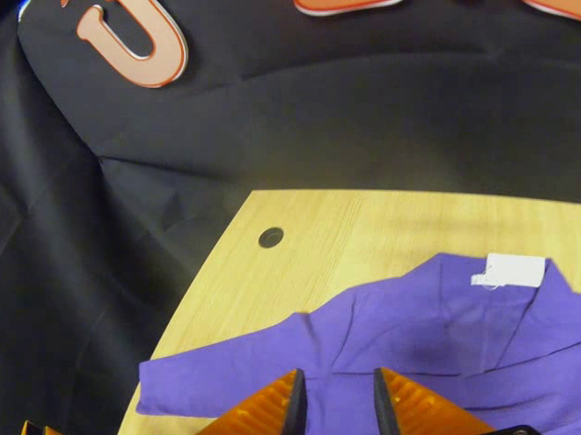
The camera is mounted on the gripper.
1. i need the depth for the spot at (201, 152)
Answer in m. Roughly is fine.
0.62 meters.
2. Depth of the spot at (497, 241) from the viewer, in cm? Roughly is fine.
38 centimeters.
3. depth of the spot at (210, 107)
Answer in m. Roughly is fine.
0.47 meters.
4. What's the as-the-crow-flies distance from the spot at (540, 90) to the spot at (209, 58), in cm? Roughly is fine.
43 centimeters.
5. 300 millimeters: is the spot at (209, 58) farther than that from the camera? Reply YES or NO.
YES.
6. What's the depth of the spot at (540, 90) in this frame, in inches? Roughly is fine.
9 inches.
